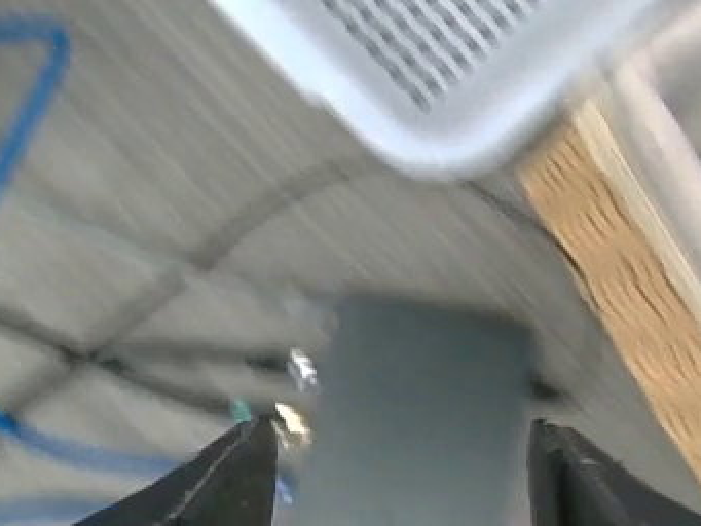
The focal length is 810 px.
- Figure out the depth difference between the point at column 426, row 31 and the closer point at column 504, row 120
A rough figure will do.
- 10 cm behind.
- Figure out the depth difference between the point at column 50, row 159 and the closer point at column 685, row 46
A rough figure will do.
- 17 cm behind.
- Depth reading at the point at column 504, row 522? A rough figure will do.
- Its depth is about 40 cm.
